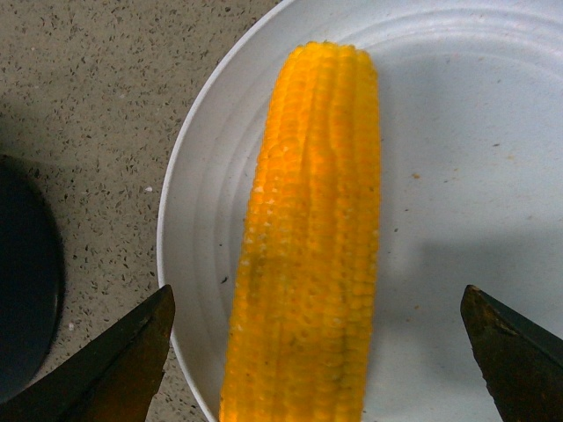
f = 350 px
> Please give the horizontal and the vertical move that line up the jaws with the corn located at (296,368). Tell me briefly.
Approximately 4mm left and 24mm down.
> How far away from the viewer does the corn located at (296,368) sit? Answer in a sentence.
It's roughly 106mm from the lens.
